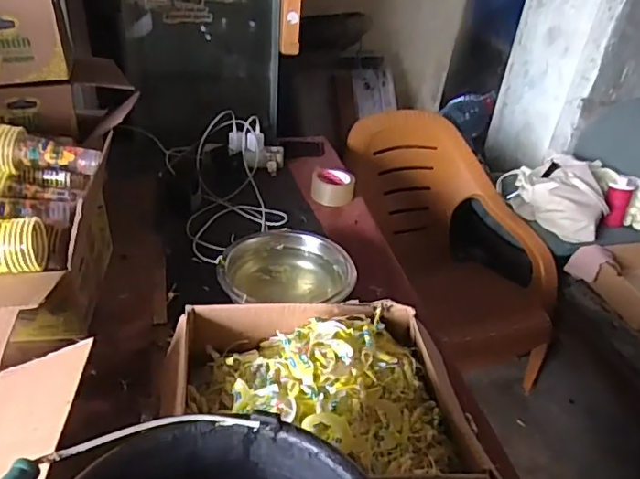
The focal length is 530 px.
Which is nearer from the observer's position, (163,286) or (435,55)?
(163,286)

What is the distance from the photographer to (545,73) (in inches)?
89.42

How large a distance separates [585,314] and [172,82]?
1382 millimetres

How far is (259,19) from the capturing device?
6.771ft

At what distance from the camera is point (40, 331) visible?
2.577ft

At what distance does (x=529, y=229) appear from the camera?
1.605 meters

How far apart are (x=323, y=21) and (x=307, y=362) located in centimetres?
139.7

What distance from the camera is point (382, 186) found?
1.663 m

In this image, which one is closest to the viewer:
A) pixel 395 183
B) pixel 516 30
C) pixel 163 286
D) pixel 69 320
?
pixel 69 320

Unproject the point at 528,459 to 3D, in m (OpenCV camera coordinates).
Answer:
(0.552, 0.582, 1.406)

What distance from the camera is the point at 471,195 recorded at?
5.554 ft

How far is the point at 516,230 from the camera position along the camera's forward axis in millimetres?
1601

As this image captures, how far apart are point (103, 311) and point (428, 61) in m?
1.762

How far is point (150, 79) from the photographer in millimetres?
1662

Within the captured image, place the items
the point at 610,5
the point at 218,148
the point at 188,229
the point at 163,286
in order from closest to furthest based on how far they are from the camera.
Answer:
the point at 163,286 < the point at 188,229 < the point at 218,148 < the point at 610,5

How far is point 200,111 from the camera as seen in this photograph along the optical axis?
5.292 ft

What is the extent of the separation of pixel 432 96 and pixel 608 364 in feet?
4.361

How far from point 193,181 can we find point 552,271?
99.6 cm

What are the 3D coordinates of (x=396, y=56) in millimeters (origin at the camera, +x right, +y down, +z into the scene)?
(309, -737, 2135)

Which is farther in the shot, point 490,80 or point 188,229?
point 490,80

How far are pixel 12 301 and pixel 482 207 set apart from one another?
1397 mm

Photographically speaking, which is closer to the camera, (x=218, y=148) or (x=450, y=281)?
(x=218, y=148)

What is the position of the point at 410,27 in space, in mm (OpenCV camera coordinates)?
(352, -822, 2063)
